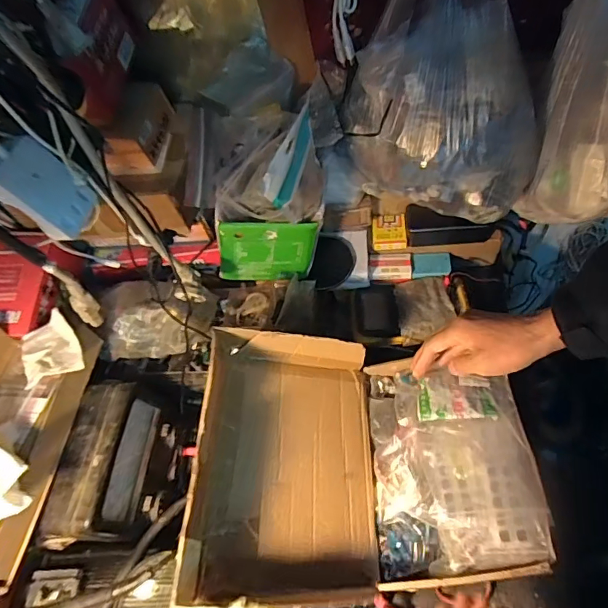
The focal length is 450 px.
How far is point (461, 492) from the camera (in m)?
0.53
